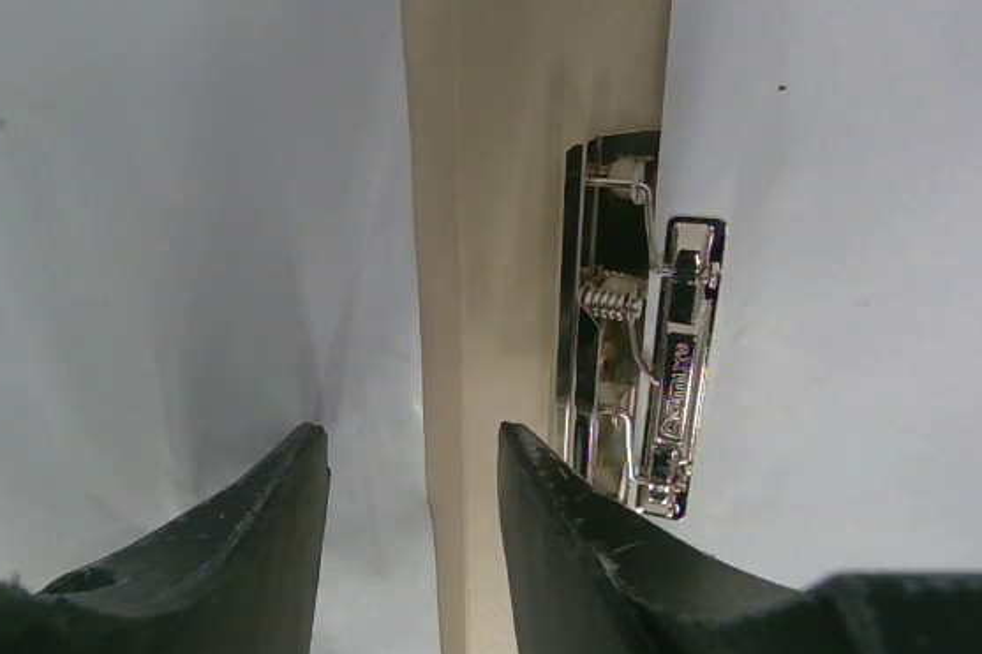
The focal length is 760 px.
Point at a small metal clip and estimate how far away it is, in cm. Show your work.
Position in the image: (640, 279)
Endpoints: (560, 320), (711, 328)
Span in the image = √((711 − 560)² + (328 − 320)²) = 151 px
True span ≈ 2.9 cm
Depth = focal length × true span / span in the image = 760 × 2.9 / 151 = 14.6 cm
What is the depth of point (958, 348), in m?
0.135
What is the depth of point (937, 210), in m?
0.127
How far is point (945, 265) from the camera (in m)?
0.130
